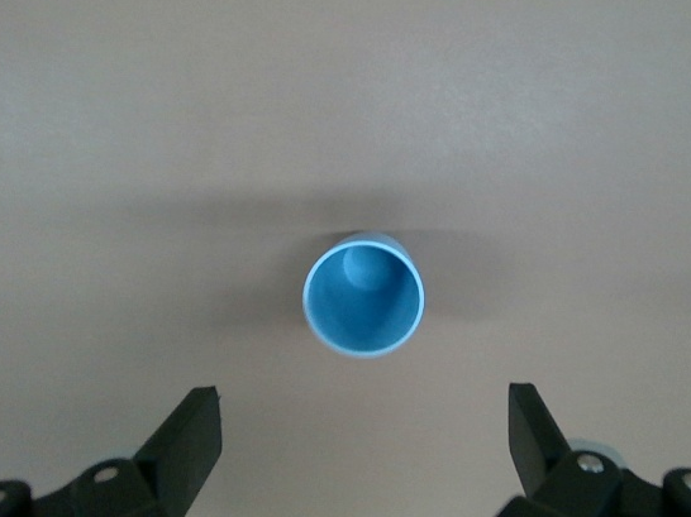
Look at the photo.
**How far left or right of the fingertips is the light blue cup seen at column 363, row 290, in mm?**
Left: 15 mm.

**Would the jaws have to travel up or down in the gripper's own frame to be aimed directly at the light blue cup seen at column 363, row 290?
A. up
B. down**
B

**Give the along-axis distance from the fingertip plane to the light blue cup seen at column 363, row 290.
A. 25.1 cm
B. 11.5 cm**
A

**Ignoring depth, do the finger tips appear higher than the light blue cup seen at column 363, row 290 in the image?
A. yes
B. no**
B

